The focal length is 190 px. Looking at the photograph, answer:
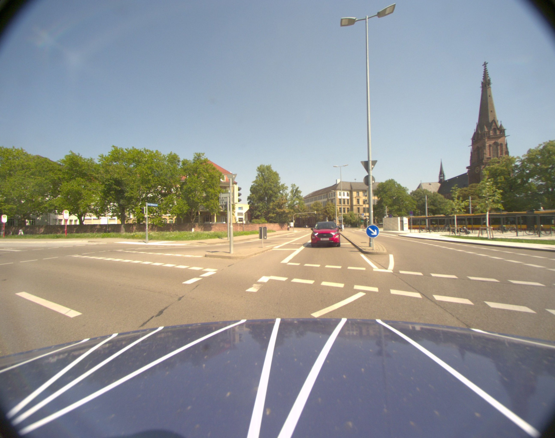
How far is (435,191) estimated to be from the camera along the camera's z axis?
78979 mm

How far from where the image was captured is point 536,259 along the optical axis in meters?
7.59

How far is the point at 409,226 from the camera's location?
4903cm

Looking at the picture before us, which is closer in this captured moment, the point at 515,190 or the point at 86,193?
the point at 86,193

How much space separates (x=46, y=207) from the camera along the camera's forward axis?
39.5m

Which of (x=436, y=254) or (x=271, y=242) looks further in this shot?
(x=271, y=242)

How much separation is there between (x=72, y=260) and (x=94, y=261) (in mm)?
1494

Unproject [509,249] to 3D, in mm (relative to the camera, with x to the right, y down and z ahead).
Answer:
(12260, 1525, 10354)

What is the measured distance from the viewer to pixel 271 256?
9.68 m

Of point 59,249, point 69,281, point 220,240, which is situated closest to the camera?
point 69,281

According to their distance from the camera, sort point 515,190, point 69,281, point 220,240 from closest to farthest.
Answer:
1. point 69,281
2. point 220,240
3. point 515,190

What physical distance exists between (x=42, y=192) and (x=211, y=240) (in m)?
41.2

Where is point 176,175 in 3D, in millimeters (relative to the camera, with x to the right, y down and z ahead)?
(-21650, -9724, 41284)

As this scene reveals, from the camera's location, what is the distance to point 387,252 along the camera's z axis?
378 inches

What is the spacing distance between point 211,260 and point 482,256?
1154cm

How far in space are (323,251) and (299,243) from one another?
5.39 metres

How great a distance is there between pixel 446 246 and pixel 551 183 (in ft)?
203

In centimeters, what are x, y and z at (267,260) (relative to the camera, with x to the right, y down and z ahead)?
(-47, 170, 837)

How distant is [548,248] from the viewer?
1019 cm

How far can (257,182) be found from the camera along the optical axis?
6394 centimetres

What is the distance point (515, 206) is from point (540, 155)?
14.7 metres

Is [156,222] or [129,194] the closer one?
[129,194]

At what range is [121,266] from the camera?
781cm
